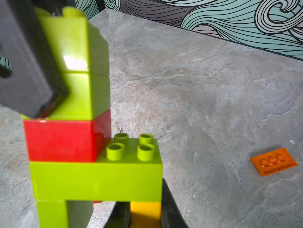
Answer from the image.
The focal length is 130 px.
(1) Distance between end-effector fingertips and the long orange brick seen at <274, 161>? Tell me briefly.
Solution: 29 centimeters.
(2) Find: distance between gripper tips and the yellow leg seen at <145, 209>. Answer in a sentence.
Solution: I'd put it at 3 centimeters.
